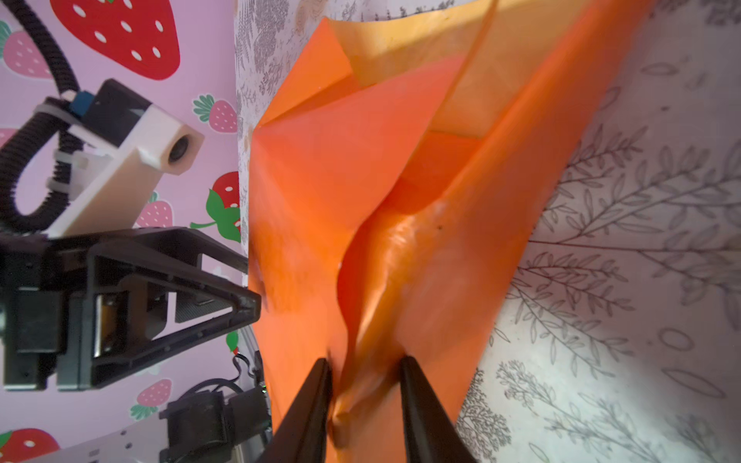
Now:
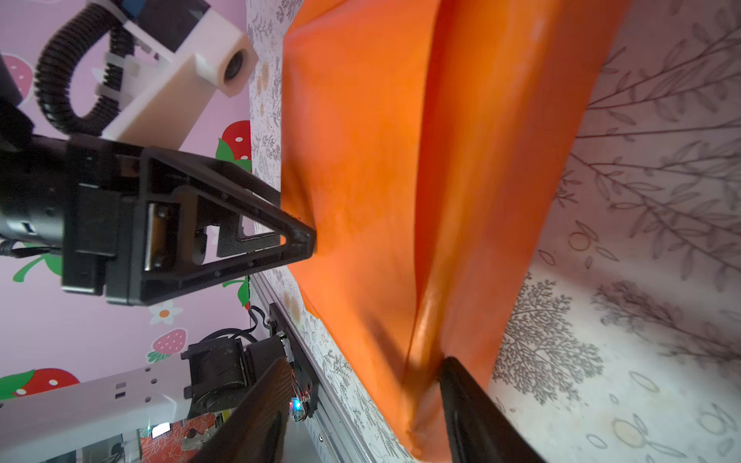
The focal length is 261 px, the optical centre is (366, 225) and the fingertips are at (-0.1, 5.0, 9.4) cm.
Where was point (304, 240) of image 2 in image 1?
[250, 306]
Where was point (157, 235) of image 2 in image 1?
[106, 321]
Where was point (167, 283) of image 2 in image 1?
[118, 365]
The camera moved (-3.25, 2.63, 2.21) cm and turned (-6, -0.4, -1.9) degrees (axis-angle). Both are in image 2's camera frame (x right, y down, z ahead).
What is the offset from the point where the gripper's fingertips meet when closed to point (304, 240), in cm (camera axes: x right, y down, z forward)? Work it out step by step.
In image 1: (250, 306)
Lens distortion: small, but non-square pixels can throw off triangulation
Estimated depth ≈ 14.0 cm
Right of the camera = (x - centre x) · depth / focal length = (304 - 366) · 14.0 / 261 = -3.3 cm
Down from the camera = (y - centre y) · depth / focal length = (240 - 225) · 14.0 / 261 = 0.8 cm
From the fingertips = (right, down, depth) - fingertips = (-3.3, 0.8, 14.0) - (-0.1, 5.0, 9.4) = (-3.2, -4.2, 4.6) cm
Between the fingers? no
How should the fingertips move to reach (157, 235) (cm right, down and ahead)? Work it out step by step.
In image 1: (106, 321)
Lens distortion: small, but non-square pixels can throw off triangulation
Estimated depth ≈ 11.6 cm
Right of the camera = (x - centre x) · depth / focal length = (157 - 366) · 11.6 / 261 = -9.3 cm
Down from the camera = (y - centre y) · depth / focal length = (235 - 225) · 11.6 / 261 = 0.4 cm
From the fingertips = (right, down, depth) - fingertips = (-9.3, 0.4, 11.6) - (-0.1, 5.0, 9.4) = (-9.2, -4.6, 2.2) cm
Between the fingers? no
